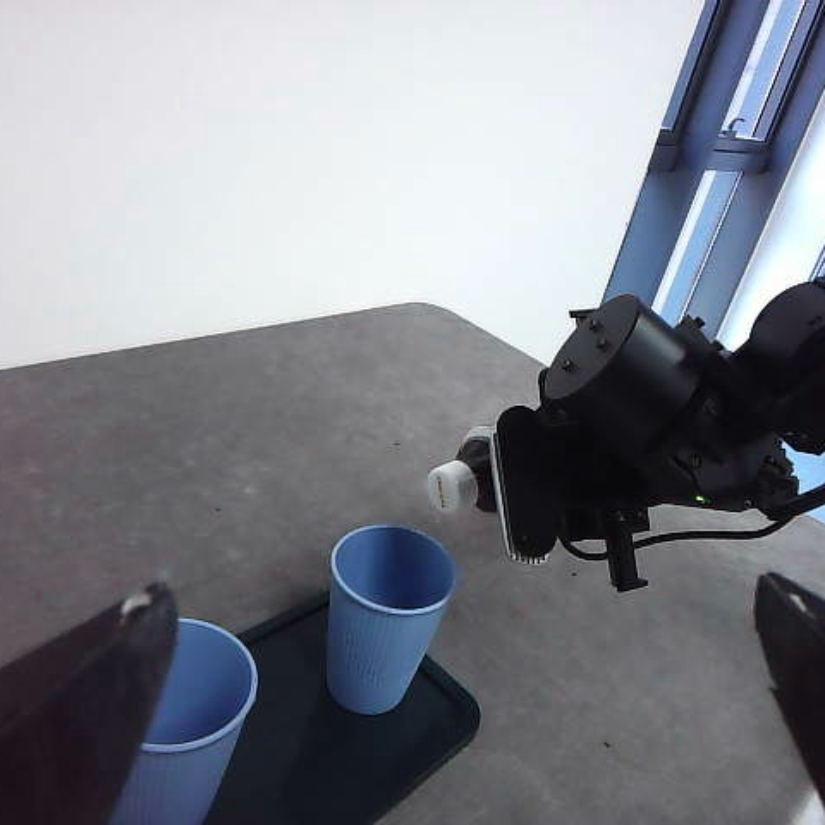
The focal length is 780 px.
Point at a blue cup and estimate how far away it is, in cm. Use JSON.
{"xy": [392, 588], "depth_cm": 55.2}
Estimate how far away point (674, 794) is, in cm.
55.5
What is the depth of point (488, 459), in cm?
43.2
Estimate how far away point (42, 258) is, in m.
0.763
